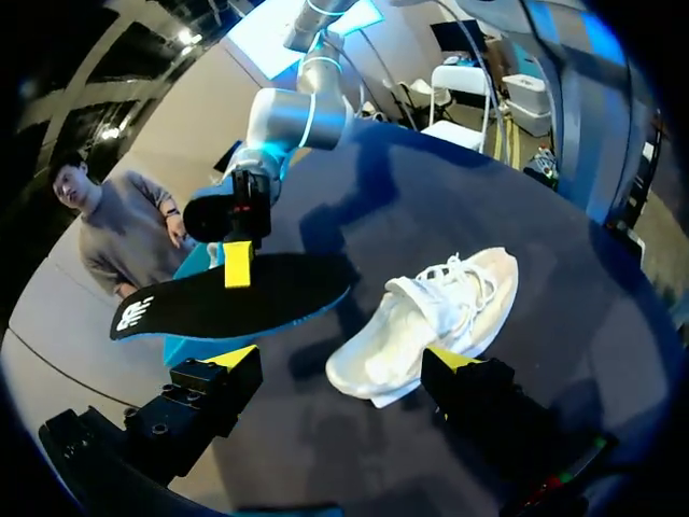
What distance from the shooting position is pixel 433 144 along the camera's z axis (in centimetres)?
51.8

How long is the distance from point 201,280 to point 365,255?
0.326m

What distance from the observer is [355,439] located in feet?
0.883

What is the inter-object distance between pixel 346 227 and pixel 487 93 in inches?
40.60

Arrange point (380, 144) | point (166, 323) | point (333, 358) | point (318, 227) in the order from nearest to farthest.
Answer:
point (166, 323)
point (333, 358)
point (318, 227)
point (380, 144)

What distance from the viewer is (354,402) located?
30.6 cm

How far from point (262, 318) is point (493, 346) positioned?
0.948 feet

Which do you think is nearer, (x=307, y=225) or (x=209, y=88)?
(x=307, y=225)

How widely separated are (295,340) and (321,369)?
89mm

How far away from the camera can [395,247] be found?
42.0 centimetres

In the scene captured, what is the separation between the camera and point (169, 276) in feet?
2.406

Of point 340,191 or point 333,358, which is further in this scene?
point 340,191

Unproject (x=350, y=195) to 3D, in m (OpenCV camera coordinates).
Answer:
(0.020, -0.178, 0.577)

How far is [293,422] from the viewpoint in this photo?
1.085ft

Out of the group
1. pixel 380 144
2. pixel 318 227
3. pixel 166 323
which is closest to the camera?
pixel 166 323

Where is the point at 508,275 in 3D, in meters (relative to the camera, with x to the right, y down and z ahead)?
(0.206, 0.014, 0.228)

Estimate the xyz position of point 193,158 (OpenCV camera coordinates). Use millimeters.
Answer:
(-1553, -1090, 1810)

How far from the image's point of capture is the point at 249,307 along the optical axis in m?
0.154

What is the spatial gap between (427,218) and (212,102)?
225.3 centimetres

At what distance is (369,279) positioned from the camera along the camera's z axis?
16.24 inches

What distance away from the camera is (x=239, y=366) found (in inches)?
3.05

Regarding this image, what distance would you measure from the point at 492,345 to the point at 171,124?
2.682 m

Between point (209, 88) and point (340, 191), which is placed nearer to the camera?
point (340, 191)
